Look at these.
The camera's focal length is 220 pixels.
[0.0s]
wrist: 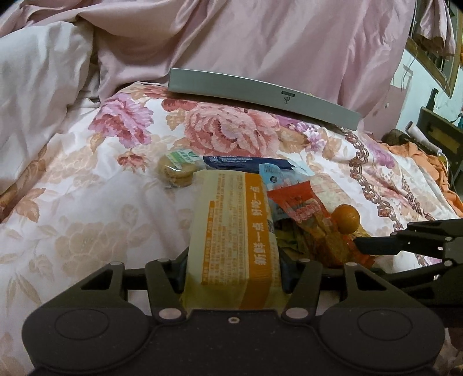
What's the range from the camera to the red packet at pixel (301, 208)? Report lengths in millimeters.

196

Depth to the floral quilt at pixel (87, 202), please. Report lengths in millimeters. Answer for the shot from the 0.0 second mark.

174

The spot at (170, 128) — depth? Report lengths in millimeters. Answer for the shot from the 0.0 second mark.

292

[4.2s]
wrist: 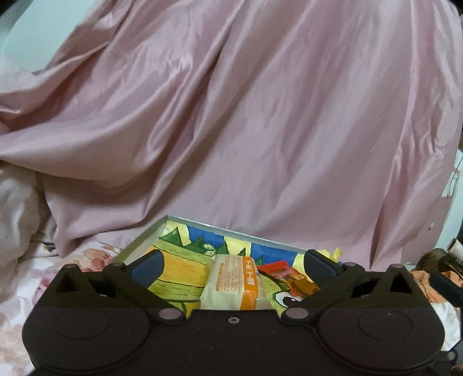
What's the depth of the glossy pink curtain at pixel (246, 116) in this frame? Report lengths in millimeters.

438

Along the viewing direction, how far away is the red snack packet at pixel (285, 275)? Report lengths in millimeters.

344

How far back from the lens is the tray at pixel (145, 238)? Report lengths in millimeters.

308

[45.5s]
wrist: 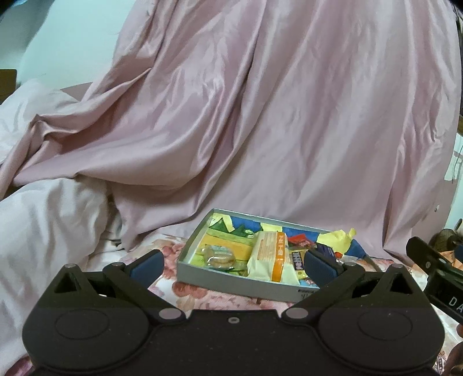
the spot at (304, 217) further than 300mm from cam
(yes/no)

yes

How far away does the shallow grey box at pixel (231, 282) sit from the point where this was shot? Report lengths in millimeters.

273

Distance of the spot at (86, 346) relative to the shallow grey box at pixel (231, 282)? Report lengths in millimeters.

251

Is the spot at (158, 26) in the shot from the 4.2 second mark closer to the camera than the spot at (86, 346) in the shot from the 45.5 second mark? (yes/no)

no

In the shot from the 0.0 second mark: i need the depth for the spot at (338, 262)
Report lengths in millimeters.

167

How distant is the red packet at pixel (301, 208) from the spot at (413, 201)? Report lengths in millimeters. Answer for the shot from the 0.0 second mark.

387

